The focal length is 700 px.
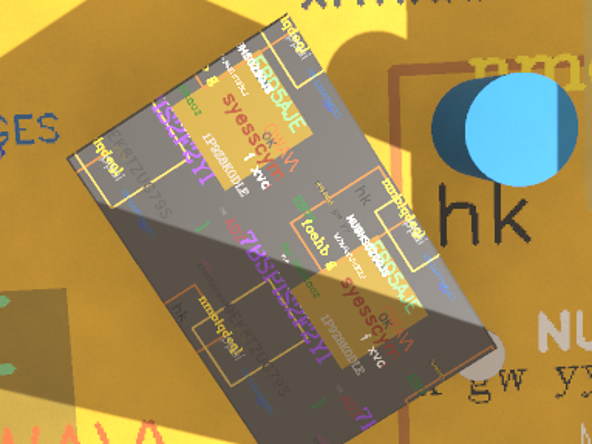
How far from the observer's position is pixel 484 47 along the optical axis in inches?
9.19

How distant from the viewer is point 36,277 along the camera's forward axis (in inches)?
9.09

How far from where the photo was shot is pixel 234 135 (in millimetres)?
189

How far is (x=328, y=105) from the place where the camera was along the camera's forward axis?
190mm

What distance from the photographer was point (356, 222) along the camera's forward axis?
196mm

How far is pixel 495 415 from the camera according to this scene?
0.831ft

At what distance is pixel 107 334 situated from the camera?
0.775ft

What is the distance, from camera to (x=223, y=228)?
19.3cm

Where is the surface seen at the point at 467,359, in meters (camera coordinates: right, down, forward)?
(0.048, 0.039, 0.205)

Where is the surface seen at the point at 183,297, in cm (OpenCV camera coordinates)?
(-3.2, 2.1, 19.5)
